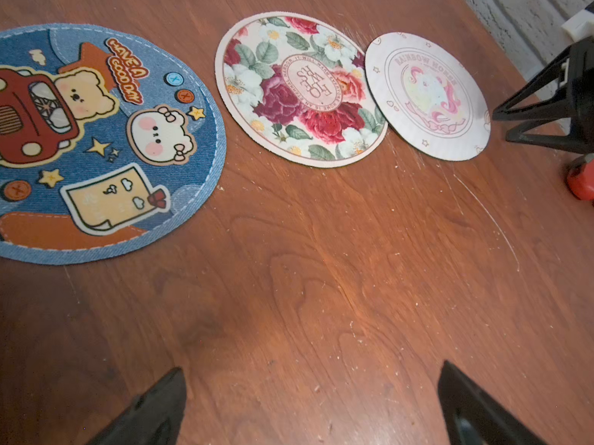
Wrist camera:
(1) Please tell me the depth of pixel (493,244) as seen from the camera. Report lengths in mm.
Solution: 251
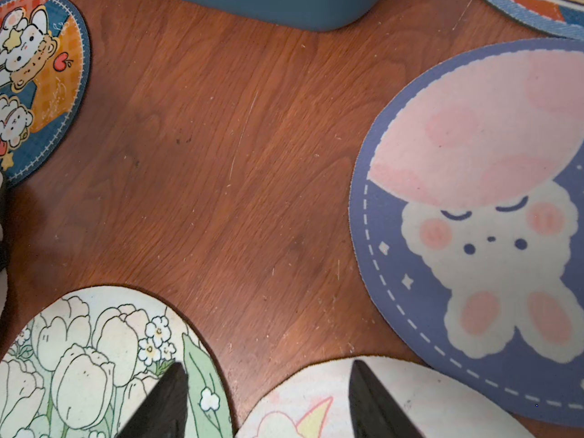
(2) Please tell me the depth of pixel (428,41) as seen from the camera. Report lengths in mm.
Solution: 182
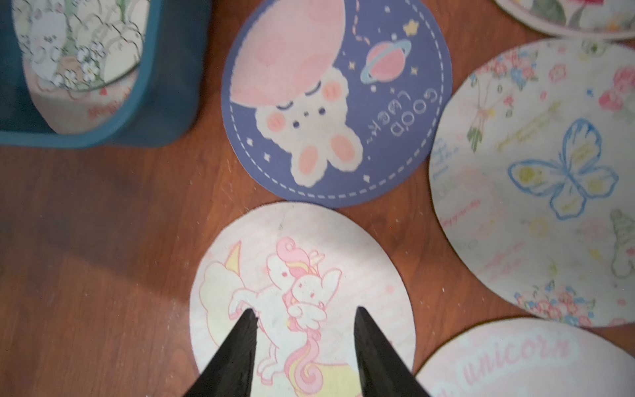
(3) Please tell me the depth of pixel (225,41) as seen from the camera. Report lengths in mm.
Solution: 191
